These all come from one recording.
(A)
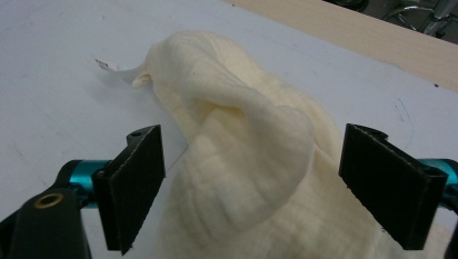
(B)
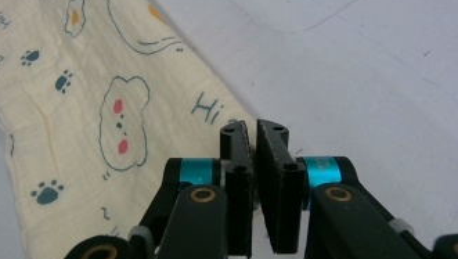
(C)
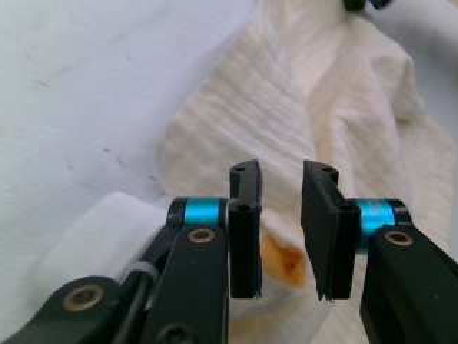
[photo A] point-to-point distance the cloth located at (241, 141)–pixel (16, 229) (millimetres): 82
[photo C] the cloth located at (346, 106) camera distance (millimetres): 207
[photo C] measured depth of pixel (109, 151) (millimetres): 150
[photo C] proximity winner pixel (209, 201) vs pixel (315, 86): pixel (209, 201)
